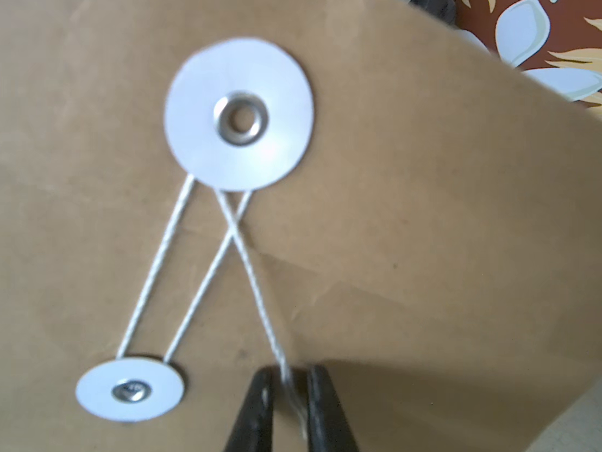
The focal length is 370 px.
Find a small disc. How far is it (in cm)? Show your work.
Location: (130, 389)
Endpoints: (76, 389), (184, 389)
Size in the image = 184 - 76 = 108 px
Actual size ~ 2.7 cm
Distance = focal length * actual size / size in the image = 370 * 2.7 / 108 = 9.3 cm
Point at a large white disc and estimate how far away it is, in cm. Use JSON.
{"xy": [239, 121], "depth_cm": 6.7}
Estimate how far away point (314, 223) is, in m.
0.077
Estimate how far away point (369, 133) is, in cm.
7.0
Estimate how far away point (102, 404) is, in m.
0.093
